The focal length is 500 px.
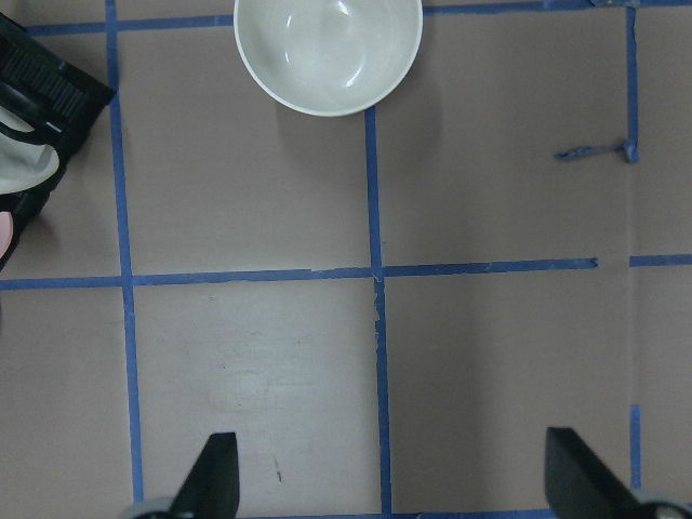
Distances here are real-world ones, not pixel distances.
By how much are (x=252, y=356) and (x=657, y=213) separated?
1.349ft

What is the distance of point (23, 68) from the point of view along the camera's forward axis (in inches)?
17.62

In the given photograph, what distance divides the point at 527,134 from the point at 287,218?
242mm

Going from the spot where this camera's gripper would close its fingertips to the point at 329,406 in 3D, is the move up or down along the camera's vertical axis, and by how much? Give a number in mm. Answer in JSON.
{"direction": "down", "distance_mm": 83}

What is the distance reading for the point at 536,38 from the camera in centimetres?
47.2

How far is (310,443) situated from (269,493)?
6.4 cm

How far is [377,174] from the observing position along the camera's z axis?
1.569ft

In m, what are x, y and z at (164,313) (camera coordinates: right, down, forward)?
(-0.178, 0.050, 0.484)

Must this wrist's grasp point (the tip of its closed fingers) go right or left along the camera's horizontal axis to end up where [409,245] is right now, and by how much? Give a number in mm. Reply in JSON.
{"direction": "right", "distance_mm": 45}

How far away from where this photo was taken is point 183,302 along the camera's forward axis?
484mm

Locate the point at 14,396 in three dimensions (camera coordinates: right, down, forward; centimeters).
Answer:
(-32.7, 13.2, 48.8)

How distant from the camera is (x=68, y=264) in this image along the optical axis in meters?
0.483

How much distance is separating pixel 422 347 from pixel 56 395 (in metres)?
0.359

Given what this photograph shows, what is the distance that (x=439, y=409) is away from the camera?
0.486 meters

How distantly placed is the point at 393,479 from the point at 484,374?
0.136m

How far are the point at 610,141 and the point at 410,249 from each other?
0.215 meters

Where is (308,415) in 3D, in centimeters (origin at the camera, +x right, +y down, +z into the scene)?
(-3.9, 15.0, 48.7)

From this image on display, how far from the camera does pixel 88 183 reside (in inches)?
18.91

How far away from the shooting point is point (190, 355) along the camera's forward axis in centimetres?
48.6

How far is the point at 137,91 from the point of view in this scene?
1.563 ft

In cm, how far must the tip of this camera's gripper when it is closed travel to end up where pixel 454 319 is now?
33.4

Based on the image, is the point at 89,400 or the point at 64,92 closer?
the point at 64,92

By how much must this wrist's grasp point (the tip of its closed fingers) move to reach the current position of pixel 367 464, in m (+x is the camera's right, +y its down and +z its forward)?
(0.005, 0.140, 0.328)
